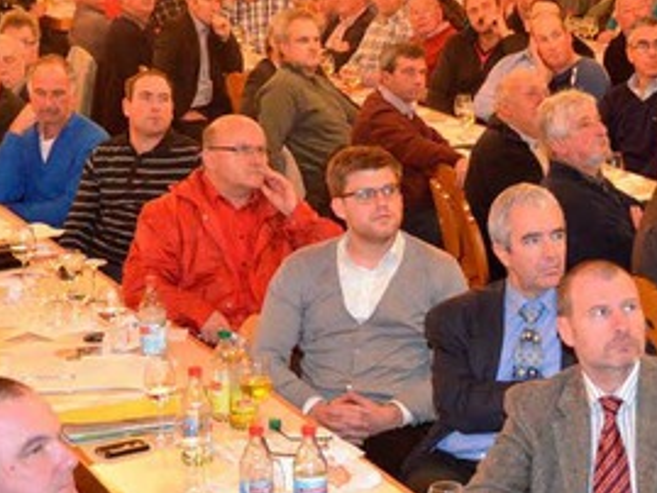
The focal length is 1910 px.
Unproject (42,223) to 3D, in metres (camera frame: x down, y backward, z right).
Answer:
(-0.09, -7.82, -1.16)

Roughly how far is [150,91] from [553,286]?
2.59 metres

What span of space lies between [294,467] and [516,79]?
12.2 feet

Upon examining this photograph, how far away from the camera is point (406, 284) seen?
18.4 feet

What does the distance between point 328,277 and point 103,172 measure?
1.89 metres

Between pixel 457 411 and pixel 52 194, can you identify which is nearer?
pixel 457 411

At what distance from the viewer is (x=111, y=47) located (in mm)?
10892

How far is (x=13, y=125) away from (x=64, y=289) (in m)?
2.00

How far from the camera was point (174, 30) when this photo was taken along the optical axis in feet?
35.3

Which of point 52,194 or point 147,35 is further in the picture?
point 147,35

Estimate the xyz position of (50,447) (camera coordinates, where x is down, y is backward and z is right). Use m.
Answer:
(0.37, -3.51, -0.51)

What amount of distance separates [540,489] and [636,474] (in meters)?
0.22

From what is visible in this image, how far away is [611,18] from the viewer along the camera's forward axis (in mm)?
13368

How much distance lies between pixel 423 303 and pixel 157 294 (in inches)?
45.0

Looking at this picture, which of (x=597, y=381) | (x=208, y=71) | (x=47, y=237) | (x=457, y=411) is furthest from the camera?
(x=208, y=71)

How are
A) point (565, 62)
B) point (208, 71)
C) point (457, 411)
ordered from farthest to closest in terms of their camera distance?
point (208, 71) > point (565, 62) > point (457, 411)

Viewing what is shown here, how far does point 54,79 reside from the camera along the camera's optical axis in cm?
775

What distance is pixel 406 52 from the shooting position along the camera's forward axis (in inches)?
326

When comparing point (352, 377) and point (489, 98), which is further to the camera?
point (489, 98)

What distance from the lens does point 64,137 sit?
25.8 feet

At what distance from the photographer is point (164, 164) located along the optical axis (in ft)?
23.7

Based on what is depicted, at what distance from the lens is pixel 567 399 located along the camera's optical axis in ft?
14.1

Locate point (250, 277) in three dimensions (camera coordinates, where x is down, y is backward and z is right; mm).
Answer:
(103, -6453, -263)
